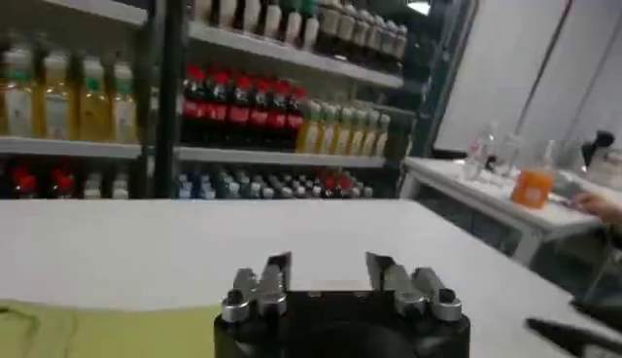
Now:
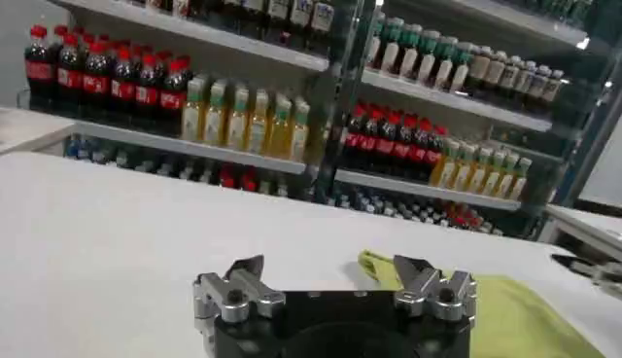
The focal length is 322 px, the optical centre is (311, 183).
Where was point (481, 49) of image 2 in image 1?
[329, 1]
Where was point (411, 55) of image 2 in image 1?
[253, 7]
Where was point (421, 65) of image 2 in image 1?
[266, 18]
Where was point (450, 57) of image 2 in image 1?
[298, 10]
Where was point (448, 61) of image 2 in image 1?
[296, 14]
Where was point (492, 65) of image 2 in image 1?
[342, 20]
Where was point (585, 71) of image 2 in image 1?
[425, 27]
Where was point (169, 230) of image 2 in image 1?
out of view
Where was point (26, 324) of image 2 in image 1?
out of view
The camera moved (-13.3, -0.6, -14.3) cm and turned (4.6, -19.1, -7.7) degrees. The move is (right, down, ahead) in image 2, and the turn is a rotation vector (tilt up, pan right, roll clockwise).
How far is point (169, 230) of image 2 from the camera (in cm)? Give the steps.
Same point in image 1: out of view, so can't triangulate
Depth by eye ≈ 56.7 cm
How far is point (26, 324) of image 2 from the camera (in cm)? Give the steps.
Same point in image 1: out of view, so can't triangulate
Depth by eye ≈ 32.0 cm
